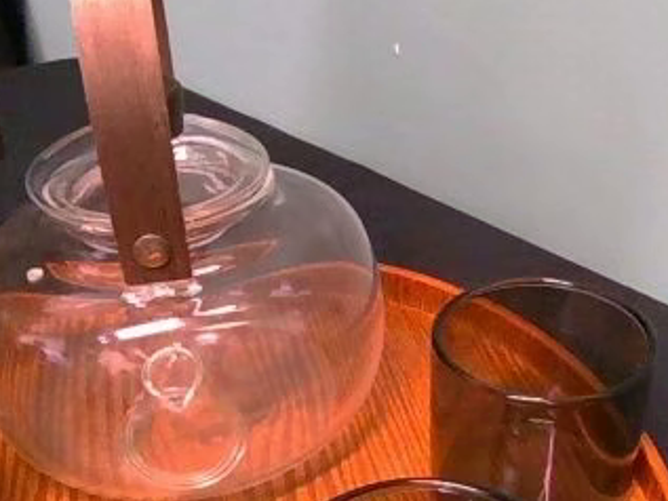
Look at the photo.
- Estimate depth: the point at (578, 66).
- About 39.3 centimeters.
- Find the depth of the point at (194, 304).
- About 24.3 centimeters.
- Distance from camera to the point at (559, 45) minus distance to the point at (466, 453): what is it?
- About 15.7 centimeters.
- Could you estimate how far the point at (329, 192) is from the camera?
- About 31.0 centimeters.
- From where this photo was taken, how far away is the point at (201, 396)?
- About 24.4 centimeters.
- Let me know the depth of the point at (327, 321).
- About 26.7 centimeters.
